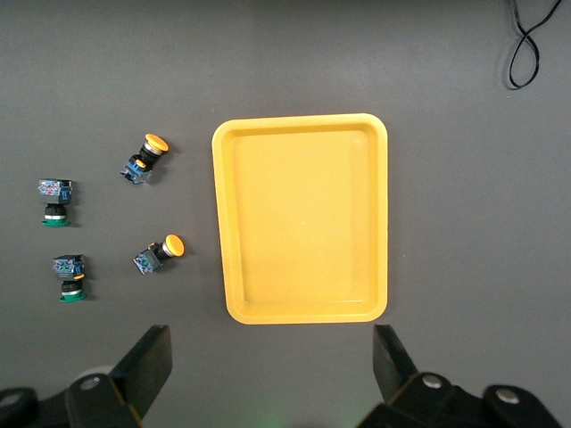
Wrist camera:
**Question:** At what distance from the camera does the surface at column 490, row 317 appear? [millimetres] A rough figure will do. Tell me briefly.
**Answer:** 590 millimeters.

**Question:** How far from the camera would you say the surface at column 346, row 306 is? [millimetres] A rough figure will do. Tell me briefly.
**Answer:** Roughly 589 millimeters from the viewpoint.

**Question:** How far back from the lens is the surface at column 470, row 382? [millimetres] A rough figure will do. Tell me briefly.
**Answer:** Depth: 615 millimeters.

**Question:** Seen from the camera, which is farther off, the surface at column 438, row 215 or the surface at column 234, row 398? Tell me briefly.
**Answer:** Probably the surface at column 234, row 398.

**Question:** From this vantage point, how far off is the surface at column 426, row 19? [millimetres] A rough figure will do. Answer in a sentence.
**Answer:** It's 506 millimeters away.

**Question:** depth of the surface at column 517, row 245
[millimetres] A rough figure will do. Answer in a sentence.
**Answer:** I'd estimate 564 millimeters.

